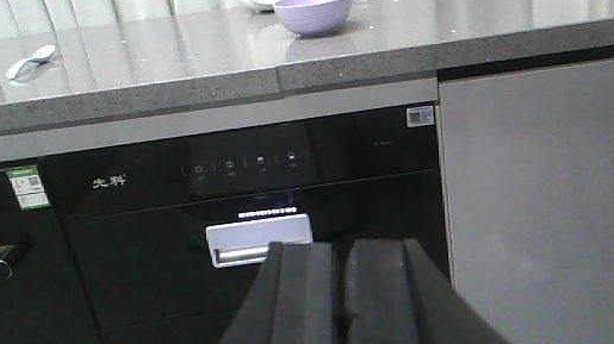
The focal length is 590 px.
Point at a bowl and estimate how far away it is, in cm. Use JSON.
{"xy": [314, 14], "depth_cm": 93.4}
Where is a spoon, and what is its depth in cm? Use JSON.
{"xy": [41, 56], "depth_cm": 106.2}
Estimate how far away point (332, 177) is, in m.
0.906
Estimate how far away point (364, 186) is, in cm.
91.1
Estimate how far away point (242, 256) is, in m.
0.952
